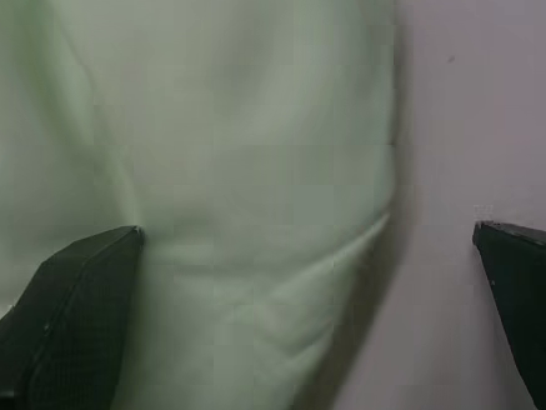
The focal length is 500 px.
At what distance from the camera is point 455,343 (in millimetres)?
104

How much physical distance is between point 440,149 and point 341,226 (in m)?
0.029

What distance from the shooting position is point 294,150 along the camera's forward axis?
0.289 ft

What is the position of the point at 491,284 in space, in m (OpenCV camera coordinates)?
(0.042, 0.015, 0.096)

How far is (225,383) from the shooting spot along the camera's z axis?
9.4 cm

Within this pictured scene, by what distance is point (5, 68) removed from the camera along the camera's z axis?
8.2 centimetres

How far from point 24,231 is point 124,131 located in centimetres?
2.6

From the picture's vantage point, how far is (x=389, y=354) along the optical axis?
105mm

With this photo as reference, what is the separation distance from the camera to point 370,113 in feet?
0.300

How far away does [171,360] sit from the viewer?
0.309ft

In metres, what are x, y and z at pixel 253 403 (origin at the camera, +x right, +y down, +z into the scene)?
(-0.004, 0.038, 0.094)

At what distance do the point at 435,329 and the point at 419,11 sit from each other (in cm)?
6.5

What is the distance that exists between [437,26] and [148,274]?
7.6cm

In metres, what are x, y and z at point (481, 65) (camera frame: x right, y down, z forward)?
(0.043, -0.028, 0.102)

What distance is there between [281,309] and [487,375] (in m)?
0.048

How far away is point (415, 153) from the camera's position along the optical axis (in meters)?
0.102

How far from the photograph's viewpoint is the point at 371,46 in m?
0.090

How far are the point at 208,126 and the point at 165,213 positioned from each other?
1.9 centimetres
